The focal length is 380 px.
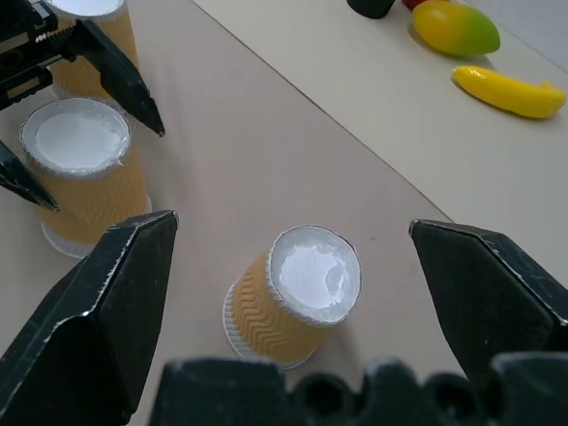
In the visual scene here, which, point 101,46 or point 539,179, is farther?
point 539,179

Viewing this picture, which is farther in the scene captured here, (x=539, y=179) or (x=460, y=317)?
(x=539, y=179)

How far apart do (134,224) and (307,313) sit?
0.120 m

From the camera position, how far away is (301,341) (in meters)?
0.199

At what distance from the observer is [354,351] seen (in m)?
0.260

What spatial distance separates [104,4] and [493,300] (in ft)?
0.951

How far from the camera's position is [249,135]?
13.29 inches

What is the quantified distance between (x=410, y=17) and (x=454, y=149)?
0.241 meters

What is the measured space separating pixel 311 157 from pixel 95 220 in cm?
19.5

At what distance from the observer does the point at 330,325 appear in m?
0.184

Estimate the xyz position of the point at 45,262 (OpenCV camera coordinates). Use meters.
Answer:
(-0.149, 0.031, 0.234)

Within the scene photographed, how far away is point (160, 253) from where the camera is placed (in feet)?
0.282

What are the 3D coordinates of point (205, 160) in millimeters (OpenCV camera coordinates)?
(-64, -43, 310)

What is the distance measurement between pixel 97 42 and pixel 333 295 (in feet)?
0.607

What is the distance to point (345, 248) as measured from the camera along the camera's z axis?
0.206m

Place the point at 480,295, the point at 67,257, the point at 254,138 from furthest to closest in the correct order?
1. the point at 254,138
2. the point at 67,257
3. the point at 480,295

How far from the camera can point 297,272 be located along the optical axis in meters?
0.192

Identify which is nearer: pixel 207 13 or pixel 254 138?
pixel 254 138

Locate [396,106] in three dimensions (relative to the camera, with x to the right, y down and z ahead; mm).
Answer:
(122, -116, 417)

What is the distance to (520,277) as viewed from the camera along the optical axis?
6.6 centimetres

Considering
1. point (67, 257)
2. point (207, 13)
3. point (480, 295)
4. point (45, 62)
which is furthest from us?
point (207, 13)

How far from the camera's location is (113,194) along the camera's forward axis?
20.3cm

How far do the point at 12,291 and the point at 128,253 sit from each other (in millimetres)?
206
